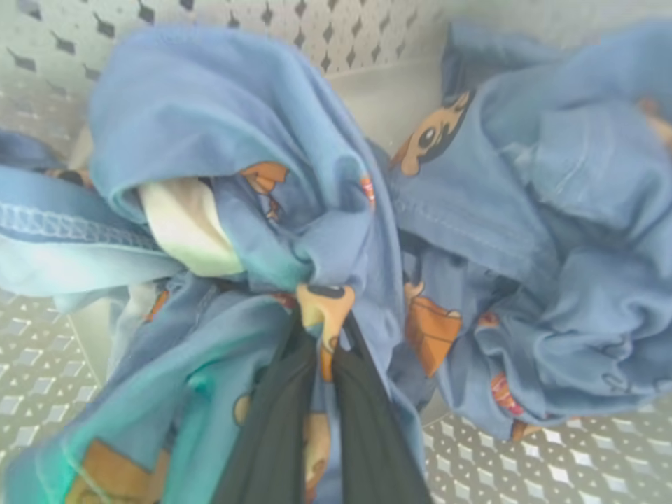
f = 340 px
**Estimate the real-world distance between the spot at pixel (428, 204) and the spot at pixel (630, 439). In cm, please. Just the number.**
12.3

**Tell me the distance from the viewpoint to the spot at pixel (435, 443). In cm, please. Just the number.**
18.9

**Checking: how far is the spot at pixel (437, 148) from my camera right now, in cm? Just the number.**
12.7

**Estimate depth: the spot at pixel (630, 439). In cm, please. Just the number.**
13.5

